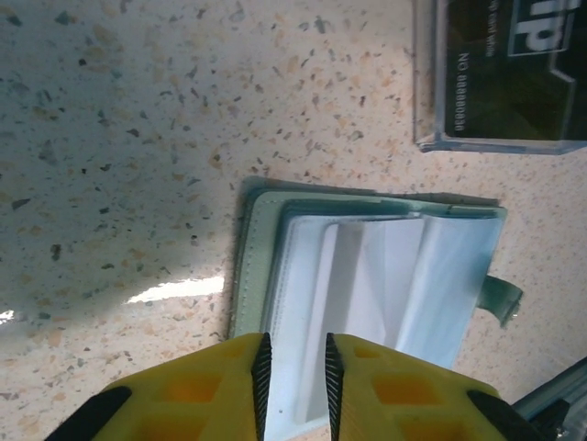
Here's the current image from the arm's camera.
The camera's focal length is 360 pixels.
Which is farther from the spot the photo was taken from, the point at <154, 77> or the credit cards at <513, 73>?
The credit cards at <513, 73>

What distance is the point at <332, 112> from the camera at?
12.0 cm

Depth to the point at <37, 107>, please.
7.8 cm

Where along the depth axis is the point at <57, 30>, counting from the camera?
7.6 cm

the camera and the point at <66, 380> less than 4.2 cm apart? Yes or no?
No

Looking at this photo, what's the depth of the point at <223, 256>?
11.5 cm

For this image, determine the depth of the point at <57, 202>.
8.6 cm

distance from the point at <57, 202> to the credit cards at <513, 73>?
14.1 cm

